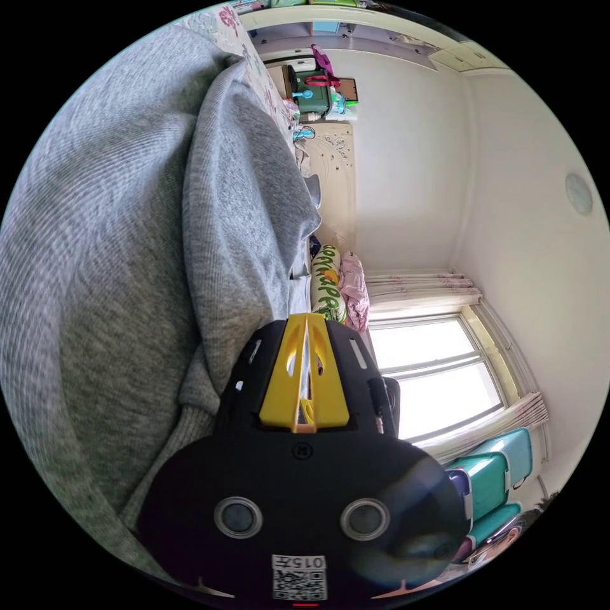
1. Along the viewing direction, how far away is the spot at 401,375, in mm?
1773
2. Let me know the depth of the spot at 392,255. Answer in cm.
251.5
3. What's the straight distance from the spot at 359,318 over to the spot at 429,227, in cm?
194.3
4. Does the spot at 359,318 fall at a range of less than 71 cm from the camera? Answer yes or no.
no
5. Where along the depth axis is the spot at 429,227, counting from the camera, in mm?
2167
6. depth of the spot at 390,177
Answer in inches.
70.1
